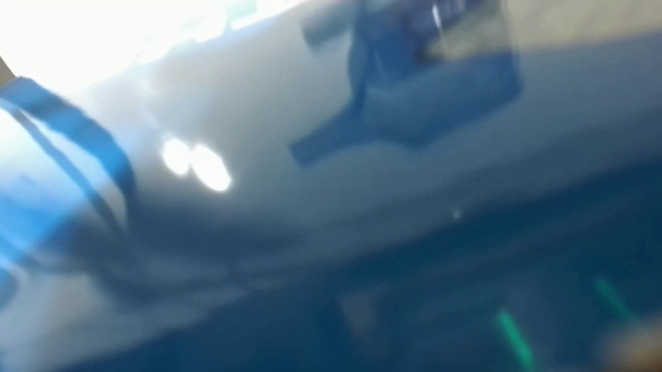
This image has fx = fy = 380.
From where this photo was taken, how far away is pixel 33,68 in m?
Answer: 0.222 m
camera to pixel 108,14 distance pls
(in m)
Answer: 0.214 m
the depth at pixel 17,26 in m?
Answer: 0.210 m
Work out how far pixel 33,68 is from pixel 13,37. (in m)
Answer: 0.018 m
I want to know how far pixel 13,37 is from the camera. (in m)
Answer: 0.212 m
Are the camera and pixel 45,18 separated by more than 0.15 m?
Answer: Yep
